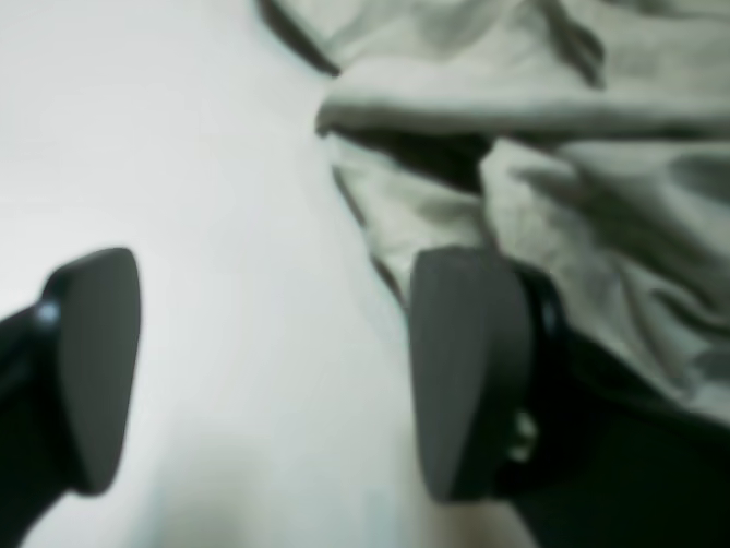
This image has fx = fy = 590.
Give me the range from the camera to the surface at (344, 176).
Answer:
19.9 centimeters
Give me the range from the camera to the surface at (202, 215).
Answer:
18.7 centimeters
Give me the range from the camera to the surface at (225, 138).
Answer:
20.2 centimeters
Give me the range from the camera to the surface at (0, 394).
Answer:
6.8 centimeters
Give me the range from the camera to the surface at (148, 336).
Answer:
16.5 centimeters
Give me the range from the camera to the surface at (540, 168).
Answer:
19.4 centimeters
